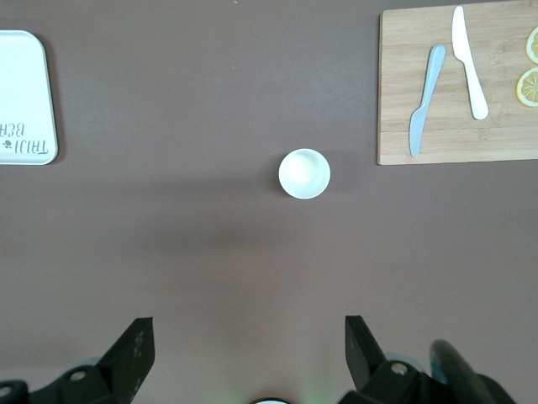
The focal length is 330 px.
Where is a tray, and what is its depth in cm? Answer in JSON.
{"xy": [25, 92], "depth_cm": 56.0}
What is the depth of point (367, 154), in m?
0.559
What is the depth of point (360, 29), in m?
0.518
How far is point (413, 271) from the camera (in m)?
0.599
